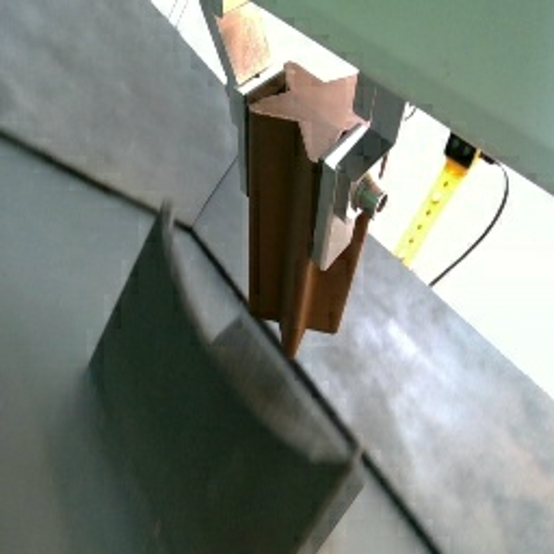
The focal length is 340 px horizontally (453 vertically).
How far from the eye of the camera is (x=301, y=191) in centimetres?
12.4

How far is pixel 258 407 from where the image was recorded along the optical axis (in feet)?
0.40

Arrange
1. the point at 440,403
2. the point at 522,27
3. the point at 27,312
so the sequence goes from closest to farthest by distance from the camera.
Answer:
the point at 522,27, the point at 27,312, the point at 440,403

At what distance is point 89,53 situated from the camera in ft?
1.14

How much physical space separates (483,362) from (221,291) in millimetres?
301

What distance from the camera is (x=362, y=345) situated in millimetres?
376

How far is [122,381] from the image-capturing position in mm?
162

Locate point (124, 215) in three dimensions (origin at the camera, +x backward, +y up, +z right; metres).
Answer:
(-0.355, 0.051, -0.153)

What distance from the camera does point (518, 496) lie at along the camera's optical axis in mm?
301

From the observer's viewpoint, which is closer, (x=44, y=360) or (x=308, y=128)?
(x=308, y=128)

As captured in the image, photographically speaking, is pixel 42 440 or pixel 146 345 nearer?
pixel 42 440

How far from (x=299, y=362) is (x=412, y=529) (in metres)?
0.15

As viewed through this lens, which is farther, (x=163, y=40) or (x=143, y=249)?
(x=163, y=40)

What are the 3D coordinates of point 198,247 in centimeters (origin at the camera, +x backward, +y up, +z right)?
(-45.0, 3.2, -9.6)

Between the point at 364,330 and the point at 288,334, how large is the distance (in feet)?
0.78

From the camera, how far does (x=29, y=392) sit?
139 mm

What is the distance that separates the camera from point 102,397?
16.4 centimetres

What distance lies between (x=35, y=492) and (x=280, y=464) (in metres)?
0.08

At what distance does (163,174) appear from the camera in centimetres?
42.4

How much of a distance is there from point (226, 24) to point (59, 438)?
134mm

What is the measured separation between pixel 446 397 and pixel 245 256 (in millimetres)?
259

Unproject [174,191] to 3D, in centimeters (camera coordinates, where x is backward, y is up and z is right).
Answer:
(-43.8, 8.6, -12.5)

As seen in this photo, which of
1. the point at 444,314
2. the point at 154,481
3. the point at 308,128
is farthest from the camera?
the point at 444,314
